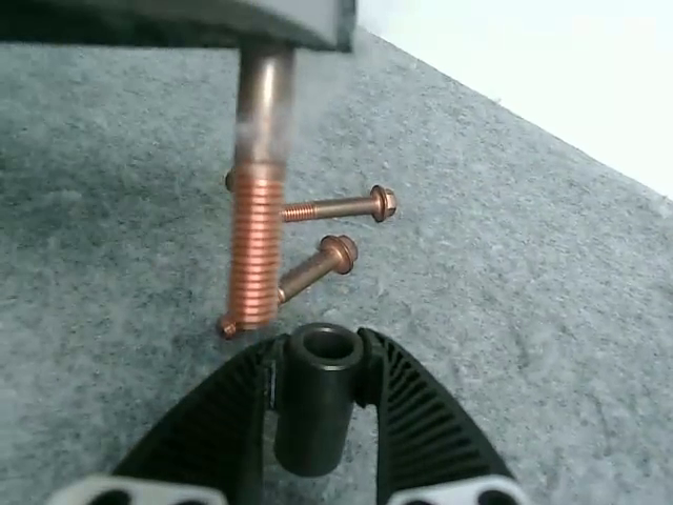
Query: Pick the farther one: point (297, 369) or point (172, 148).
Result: point (172, 148)
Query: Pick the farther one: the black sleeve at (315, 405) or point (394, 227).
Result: point (394, 227)
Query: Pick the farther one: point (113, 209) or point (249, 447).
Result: point (113, 209)
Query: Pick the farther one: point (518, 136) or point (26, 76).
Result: point (518, 136)
